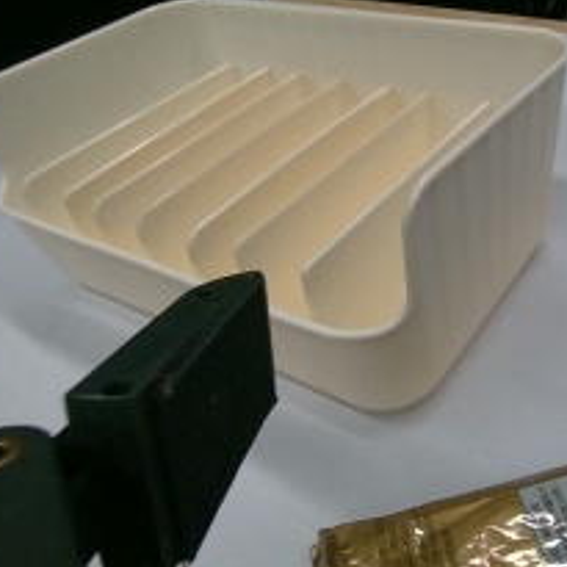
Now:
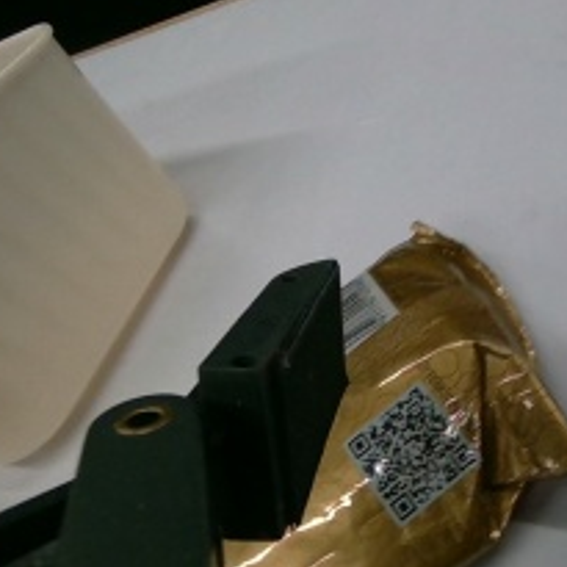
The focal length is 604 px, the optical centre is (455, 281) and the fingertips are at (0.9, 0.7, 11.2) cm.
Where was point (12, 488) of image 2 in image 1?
[363, 434]
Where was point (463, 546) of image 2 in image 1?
out of view
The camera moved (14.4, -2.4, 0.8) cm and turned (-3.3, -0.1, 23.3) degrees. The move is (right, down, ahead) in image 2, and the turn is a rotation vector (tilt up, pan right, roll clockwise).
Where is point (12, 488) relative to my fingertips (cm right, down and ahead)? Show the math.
In image 1: (363, 434)
Lens distortion: small
Without the rotation = (363, 434) rotated by (3.3, 0.1, -23.3) degrees = (425, 422)
Parallax in x = 425 - 12 = 413 px
Pixels from centre = 425 - 455 = -30 px
Depth = (focal length × move right - pixels from centre × move ahead) / parallax = (604 × 14.4 - (-30) × 0.8) / 413 = (8697.6 - (-24)) / 413 = 8721.6 / 413 = 21.1 cm
Right of the camera ≈ -15.7 cm
Down from the camera ≈ 7.3 cm
From the fingertips = (right, down, depth) - fingertips = (-15.7, 7.3, 21.1) - (0.9, 0.7, 11.2) = (-16.6, 6.6, 9.9) cm
Between the fingers? no
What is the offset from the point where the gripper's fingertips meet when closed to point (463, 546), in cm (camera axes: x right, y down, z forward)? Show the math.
In image 1: out of view, so can't triangulate
Estimated depth ≈ 12.9 cm
Right of the camera = (x - centre x) × depth / focal length = (463 - 455) × 12.9 / 604 = 0.2 cm
Down from the camera = (y - centre y) × depth / focal length = (546 - 281) × 12.9 / 604 = 5.7 cm
From the fingertips = (right, down, depth) - fingertips = (0.2, 5.7, 12.9) - (0.9, 0.7, 11.2) = (-0.7, 5.0, 1.7) cm
Between the fingers? no
